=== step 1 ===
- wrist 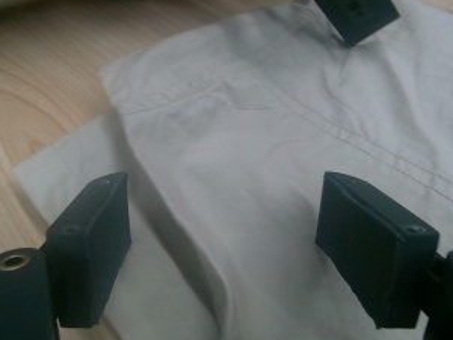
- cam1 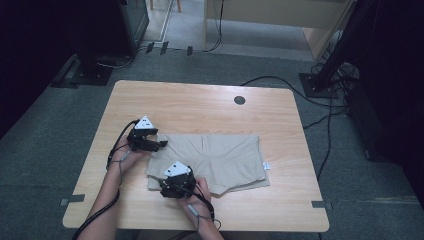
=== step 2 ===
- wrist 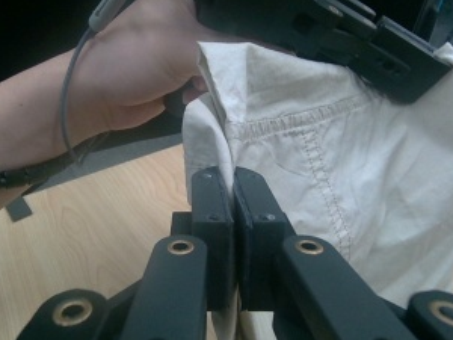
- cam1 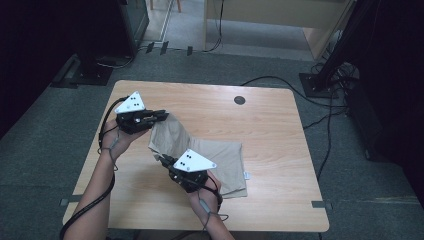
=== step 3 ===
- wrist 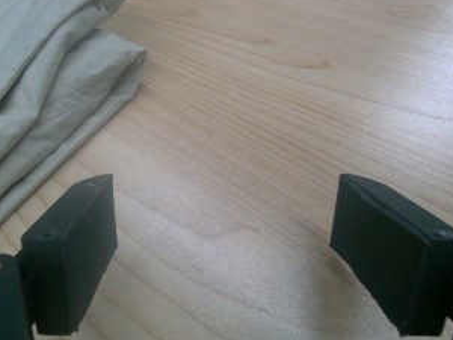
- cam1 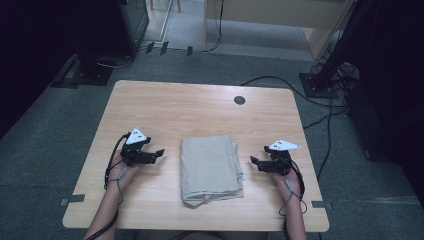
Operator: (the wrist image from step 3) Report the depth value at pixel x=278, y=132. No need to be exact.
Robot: Close to 140mm.
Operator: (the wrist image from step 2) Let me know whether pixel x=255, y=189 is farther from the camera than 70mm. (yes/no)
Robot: yes
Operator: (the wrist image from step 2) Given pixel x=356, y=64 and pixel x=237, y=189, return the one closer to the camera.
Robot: Pixel x=237, y=189, I think.
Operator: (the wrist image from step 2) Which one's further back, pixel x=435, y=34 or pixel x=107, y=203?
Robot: Pixel x=435, y=34 is further away.
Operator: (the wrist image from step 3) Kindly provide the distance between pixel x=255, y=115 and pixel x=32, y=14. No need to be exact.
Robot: That's roughly 106mm.
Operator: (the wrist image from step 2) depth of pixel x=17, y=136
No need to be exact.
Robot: Its depth is about 176mm.
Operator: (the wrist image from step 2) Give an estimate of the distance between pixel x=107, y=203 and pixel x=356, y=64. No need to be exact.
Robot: Approximately 293mm.
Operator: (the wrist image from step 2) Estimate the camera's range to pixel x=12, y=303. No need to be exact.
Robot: Roughly 248mm from the viewpoint.
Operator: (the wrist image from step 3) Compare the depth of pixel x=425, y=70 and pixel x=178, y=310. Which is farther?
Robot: That's pixel x=425, y=70.
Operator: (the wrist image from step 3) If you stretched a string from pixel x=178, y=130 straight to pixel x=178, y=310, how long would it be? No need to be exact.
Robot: Estimated: 73mm.
